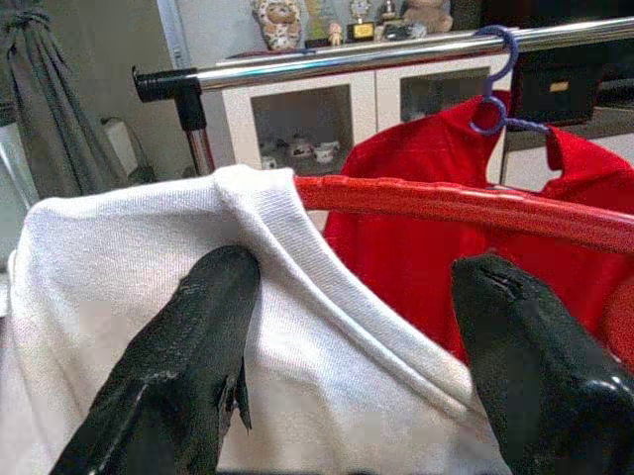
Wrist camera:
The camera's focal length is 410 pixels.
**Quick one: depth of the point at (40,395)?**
Looks like 11.6 centimeters.

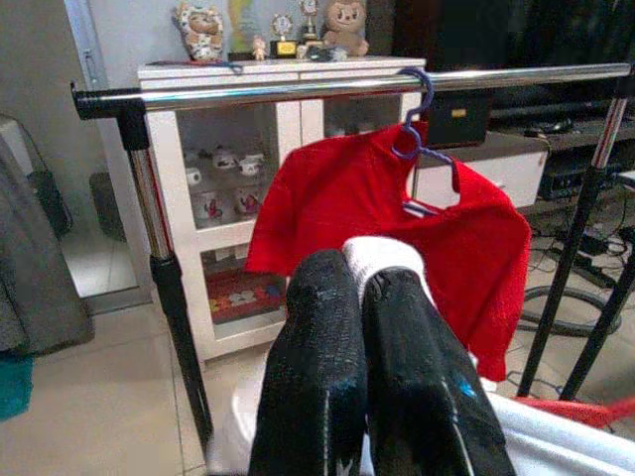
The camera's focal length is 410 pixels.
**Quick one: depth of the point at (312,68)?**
Looks like 90.7 centimeters.

